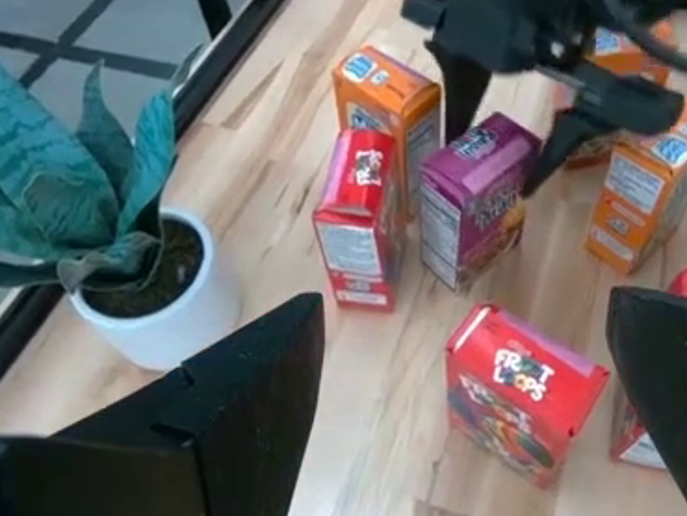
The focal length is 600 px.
Query: Going by the picture from the wrist, should the gripper shift up or shift down to point at the red cereal box at pixel x=524, y=385?
a) up b) down
Result: b
Query: How close are the fingertips to the orange box at pixel x=660, y=162, distance-wise?
a) 30.7 centimeters b) 19.4 centimeters
Result: a
Query: Q: lateral offset of the red cereal box at pixel x=524, y=385 from the end effector's fingertips.
a) 4.7 centimeters to the right b) 4.7 centimeters to the left
Result: a
